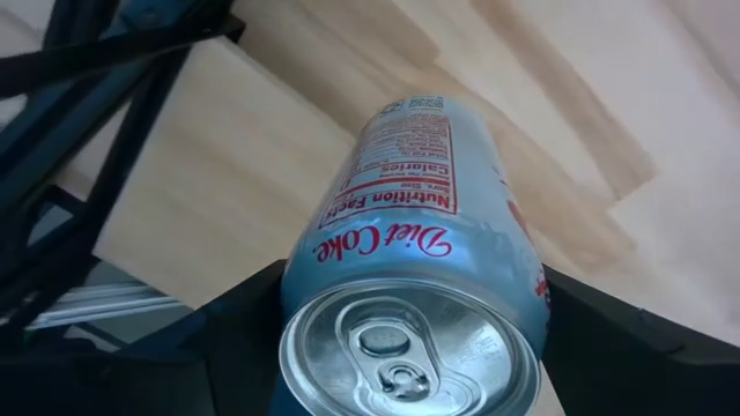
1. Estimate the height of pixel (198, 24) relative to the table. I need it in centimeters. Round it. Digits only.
5
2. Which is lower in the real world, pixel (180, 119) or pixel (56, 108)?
pixel (180, 119)
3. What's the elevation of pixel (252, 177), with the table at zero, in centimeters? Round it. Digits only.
5
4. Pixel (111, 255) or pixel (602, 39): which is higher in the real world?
pixel (111, 255)
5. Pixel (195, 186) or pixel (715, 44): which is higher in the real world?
pixel (195, 186)
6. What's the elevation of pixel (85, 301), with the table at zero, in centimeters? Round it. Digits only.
7
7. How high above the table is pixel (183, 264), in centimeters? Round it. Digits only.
5
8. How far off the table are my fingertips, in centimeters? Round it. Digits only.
16
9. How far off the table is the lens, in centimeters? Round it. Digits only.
24
